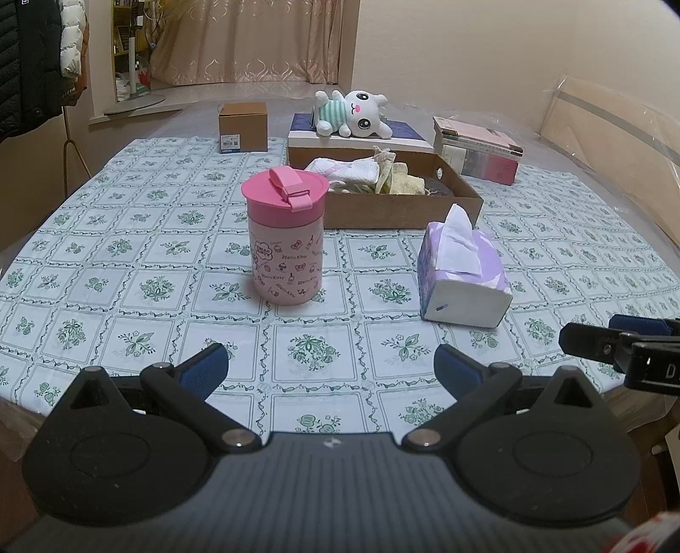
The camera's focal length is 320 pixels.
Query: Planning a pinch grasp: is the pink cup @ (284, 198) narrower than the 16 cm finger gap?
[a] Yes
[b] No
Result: a
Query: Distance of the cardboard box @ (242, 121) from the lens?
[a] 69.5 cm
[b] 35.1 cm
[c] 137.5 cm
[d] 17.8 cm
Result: a
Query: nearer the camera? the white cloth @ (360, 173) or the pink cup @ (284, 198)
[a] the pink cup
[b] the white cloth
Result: a
